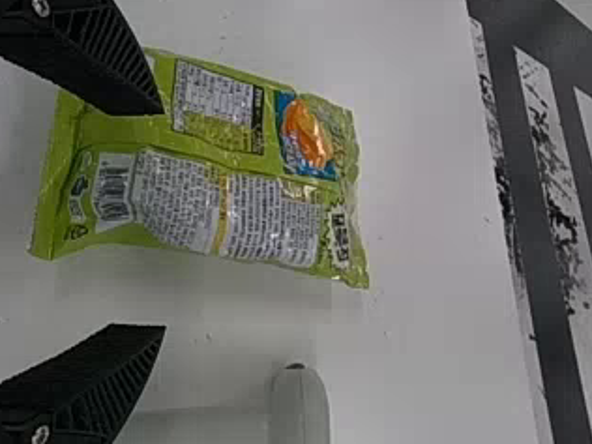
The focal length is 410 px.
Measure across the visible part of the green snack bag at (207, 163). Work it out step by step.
Physical span ≈ 22.7 cm
Opposite edges: (49, 150), (356, 177)
Span in pixels = √((356 - 49)² + (177 - 150)²) = 308 px
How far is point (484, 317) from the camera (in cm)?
44.8
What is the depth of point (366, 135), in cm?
42.7
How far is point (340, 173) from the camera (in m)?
0.330
